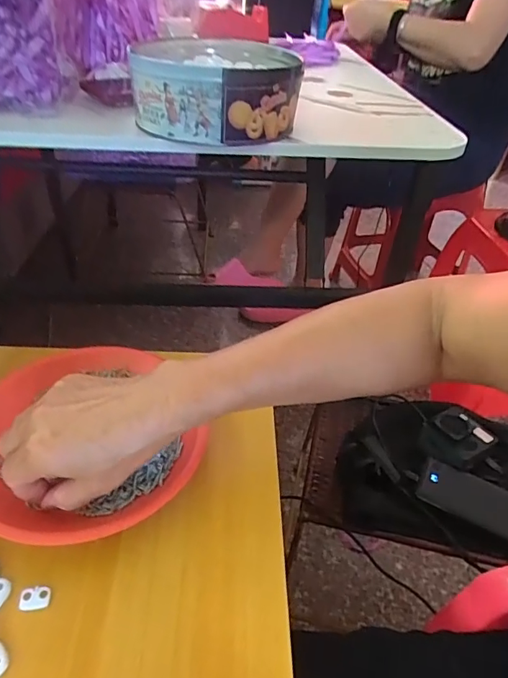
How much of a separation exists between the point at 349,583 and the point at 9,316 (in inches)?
39.86

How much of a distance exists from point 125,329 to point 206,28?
75.4cm

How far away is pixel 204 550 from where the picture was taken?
0.345 meters

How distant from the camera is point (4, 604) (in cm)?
30.2

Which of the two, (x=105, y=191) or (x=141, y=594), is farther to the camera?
(x=105, y=191)

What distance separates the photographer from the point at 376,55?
1216 millimetres

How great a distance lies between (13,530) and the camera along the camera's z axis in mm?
318

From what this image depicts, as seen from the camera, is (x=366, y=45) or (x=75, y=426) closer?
(x=75, y=426)

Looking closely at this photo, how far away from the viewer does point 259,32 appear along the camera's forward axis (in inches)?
41.68

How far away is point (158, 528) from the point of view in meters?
0.354

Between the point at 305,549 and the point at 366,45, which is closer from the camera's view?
the point at 305,549

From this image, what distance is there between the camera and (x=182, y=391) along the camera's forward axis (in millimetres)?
312

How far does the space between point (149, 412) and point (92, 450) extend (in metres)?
0.045

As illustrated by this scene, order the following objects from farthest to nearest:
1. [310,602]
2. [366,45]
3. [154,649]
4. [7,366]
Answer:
[366,45], [310,602], [7,366], [154,649]

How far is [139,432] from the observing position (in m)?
0.307

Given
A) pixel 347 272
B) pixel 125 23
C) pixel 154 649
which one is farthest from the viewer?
pixel 347 272

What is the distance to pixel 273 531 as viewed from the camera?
0.353m

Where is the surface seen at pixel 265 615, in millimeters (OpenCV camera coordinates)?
(8, 186, 315)

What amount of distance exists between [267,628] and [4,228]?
1207mm

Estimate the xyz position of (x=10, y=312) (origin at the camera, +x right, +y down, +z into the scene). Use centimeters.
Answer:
(-62.8, -6.8, 120.6)

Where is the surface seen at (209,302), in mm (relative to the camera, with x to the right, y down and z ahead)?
(-66, -54, 695)

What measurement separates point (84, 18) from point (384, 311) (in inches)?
24.89

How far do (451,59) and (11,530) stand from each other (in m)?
1.127
